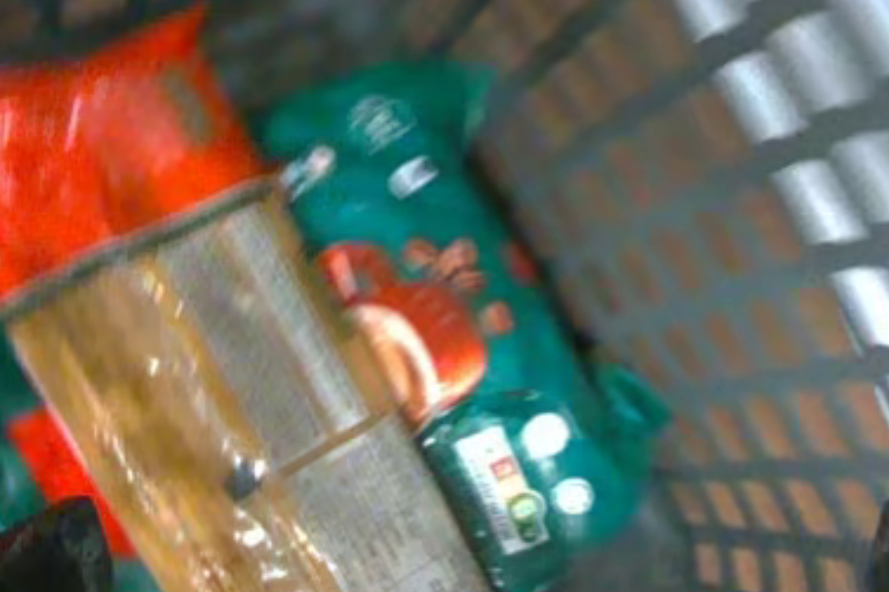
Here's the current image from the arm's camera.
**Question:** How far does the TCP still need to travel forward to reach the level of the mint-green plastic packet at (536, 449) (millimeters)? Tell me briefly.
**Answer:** Close to 144 mm.

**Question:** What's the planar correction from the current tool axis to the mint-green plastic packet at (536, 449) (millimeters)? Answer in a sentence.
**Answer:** You'd move 15 mm right and 101 mm down.

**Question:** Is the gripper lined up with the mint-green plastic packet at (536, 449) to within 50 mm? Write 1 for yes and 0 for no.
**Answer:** 0

